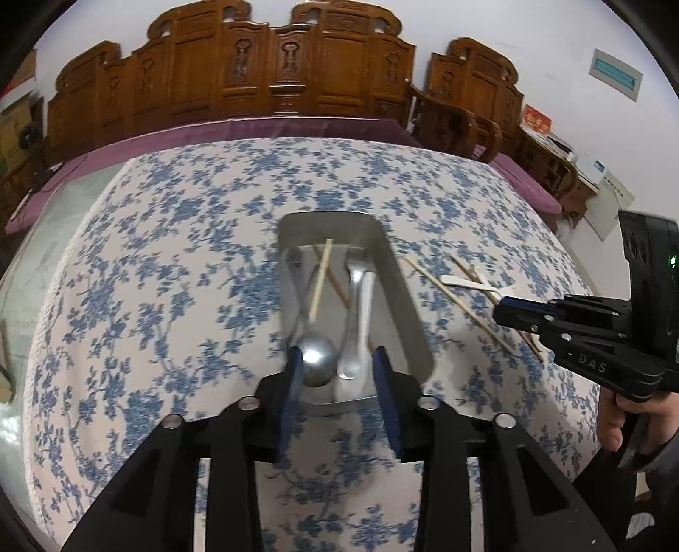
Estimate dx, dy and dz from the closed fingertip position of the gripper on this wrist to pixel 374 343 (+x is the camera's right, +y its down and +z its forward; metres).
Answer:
(0.037, 0.021, 0.132)

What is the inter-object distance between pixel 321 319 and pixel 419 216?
0.260 m

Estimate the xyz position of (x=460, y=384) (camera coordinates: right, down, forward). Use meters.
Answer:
(0.131, 0.103, 0.246)

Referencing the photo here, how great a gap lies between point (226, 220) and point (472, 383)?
0.382m

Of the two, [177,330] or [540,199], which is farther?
[540,199]

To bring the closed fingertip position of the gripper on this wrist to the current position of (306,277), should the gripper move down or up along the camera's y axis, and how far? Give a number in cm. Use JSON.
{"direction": "up", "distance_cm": 4.7}

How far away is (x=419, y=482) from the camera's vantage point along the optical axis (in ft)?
0.595

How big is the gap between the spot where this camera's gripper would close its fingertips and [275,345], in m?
0.133

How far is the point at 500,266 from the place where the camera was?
37.5 cm

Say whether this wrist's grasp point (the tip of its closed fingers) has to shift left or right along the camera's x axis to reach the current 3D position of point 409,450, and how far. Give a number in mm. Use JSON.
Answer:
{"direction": "right", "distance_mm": 20}

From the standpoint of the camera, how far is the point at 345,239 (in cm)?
33.2

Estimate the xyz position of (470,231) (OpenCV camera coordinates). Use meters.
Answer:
(0.234, -0.102, 0.417)

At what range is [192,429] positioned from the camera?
0.065 metres

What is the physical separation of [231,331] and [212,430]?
0.646 ft

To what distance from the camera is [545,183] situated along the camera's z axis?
3.422ft

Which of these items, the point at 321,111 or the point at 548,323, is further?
the point at 321,111

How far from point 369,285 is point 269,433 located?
22.9cm

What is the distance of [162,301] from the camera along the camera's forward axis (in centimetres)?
25.2

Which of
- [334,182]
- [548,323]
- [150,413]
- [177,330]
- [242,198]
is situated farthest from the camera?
[334,182]

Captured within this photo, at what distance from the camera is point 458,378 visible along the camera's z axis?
250 millimetres

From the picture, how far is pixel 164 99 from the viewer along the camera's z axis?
2.526 feet

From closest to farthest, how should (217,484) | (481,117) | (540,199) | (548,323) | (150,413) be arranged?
1. (217,484)
2. (548,323)
3. (150,413)
4. (481,117)
5. (540,199)

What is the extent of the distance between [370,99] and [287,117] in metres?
0.411

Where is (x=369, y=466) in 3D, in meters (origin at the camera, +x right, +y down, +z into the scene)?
(0.026, 0.154, 0.189)

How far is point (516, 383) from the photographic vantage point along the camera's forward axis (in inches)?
9.91

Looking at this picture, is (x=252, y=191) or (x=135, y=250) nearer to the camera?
(x=135, y=250)

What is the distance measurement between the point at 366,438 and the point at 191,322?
0.688 feet
